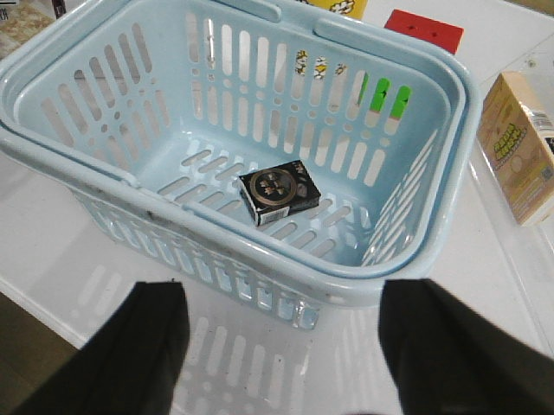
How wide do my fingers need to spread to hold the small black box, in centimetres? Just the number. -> 7.4
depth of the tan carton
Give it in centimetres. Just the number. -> 45.3
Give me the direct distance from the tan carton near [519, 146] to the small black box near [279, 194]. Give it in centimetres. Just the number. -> 25.9
